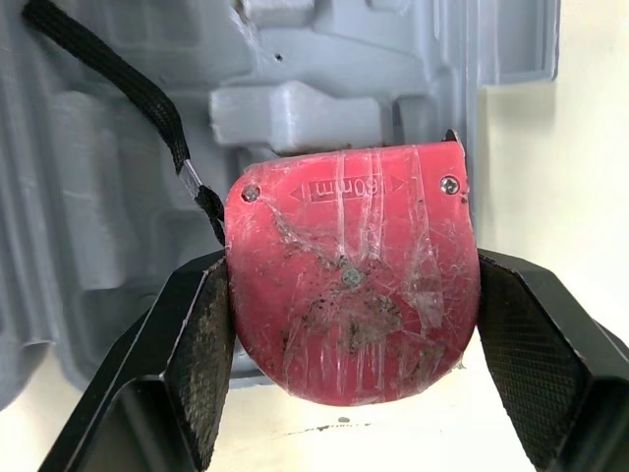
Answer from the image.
How much distance lies between the spot at (x=337, y=128) and the red tape measure at (x=350, y=315), point to point?
Answer: ~5.2 cm
I want to know how far the black strap at (x=147, y=96) is from the camera.
Answer: ~10.0 cm
What distance separates the red tape measure at (x=350, y=315) from the camera?
Answer: ~8.2 cm
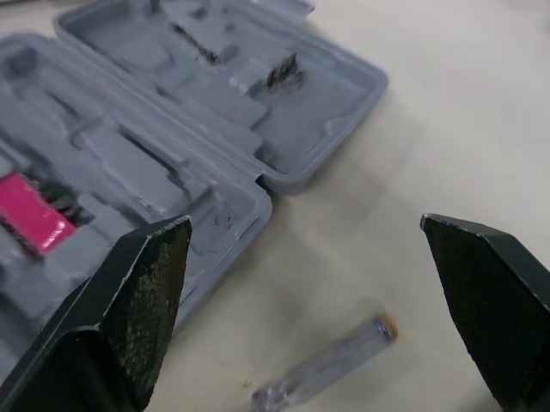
How much distance lies between the spot at (x=21, y=75) and the spot at (x=320, y=344), point to point?
Answer: ~22.3 cm
I want to know how far the spot at (x=320, y=344) is from the camera.
Answer: ~14.3 cm
What distance separates the spot at (x=373, y=128) from the camera?
Answer: ~21.1 cm
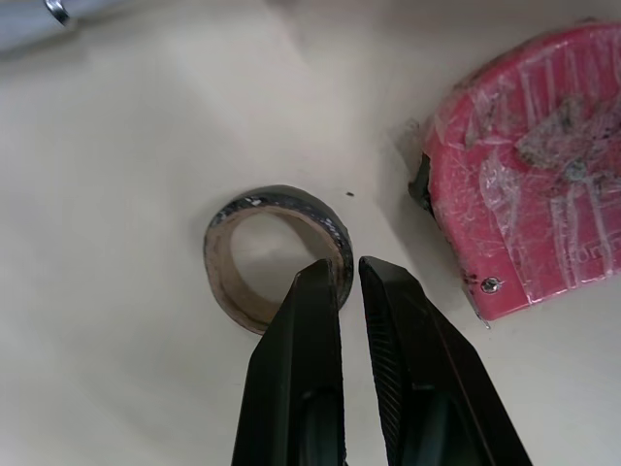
How much distance lies between the dark tape roll at (x=226, y=282) and the spot at (x=480, y=109), point to point?
Answer: ~7.6 cm
I want to know how far the pink tape measure at (x=543, y=193) is from the camera.
Answer: ~8.2 cm
What distance separates the dark tape roll at (x=226, y=282) from the camera?
Answer: ~10.6 cm
